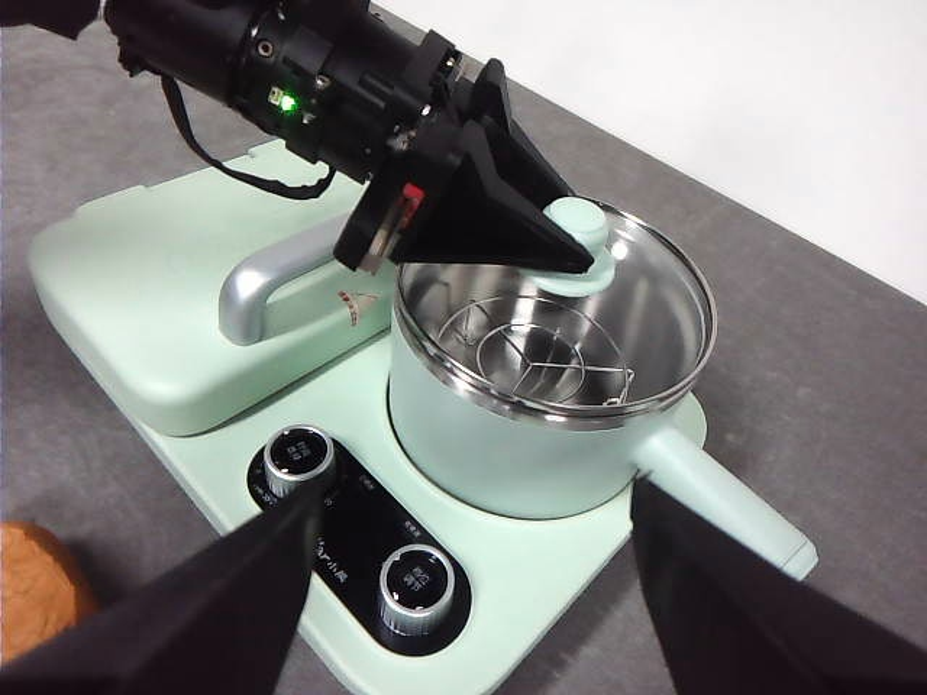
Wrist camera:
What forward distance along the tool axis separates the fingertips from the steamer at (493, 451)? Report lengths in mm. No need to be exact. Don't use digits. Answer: one hundred fifty-four millimetres
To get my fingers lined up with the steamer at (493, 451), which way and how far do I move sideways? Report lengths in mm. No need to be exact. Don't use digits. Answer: eight millimetres right
